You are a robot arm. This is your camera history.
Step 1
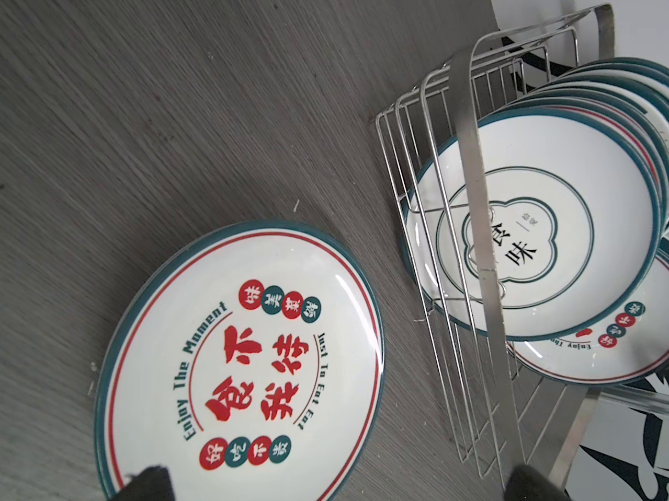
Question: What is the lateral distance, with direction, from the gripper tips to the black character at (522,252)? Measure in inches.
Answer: 6.3 right

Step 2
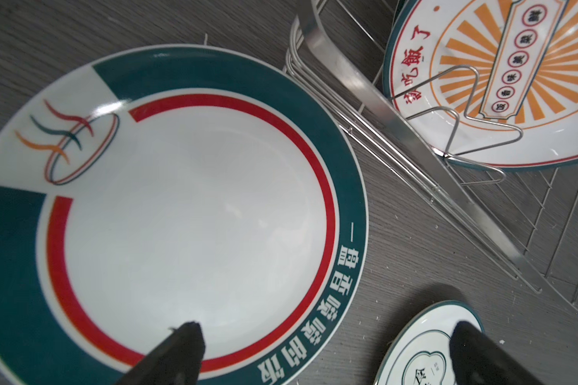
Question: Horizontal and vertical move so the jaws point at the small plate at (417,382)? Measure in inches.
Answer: 4.1 right, 8.6 down

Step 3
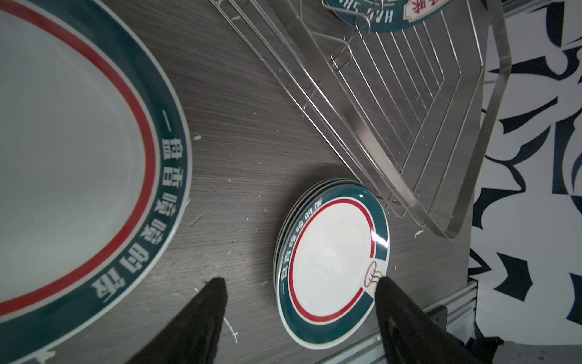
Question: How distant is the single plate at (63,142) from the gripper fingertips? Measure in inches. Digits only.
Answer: 6.4

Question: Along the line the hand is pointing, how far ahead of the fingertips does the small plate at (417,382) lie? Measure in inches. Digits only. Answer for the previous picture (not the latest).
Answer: 4.1

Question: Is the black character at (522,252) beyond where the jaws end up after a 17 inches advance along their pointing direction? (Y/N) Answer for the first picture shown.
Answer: N.

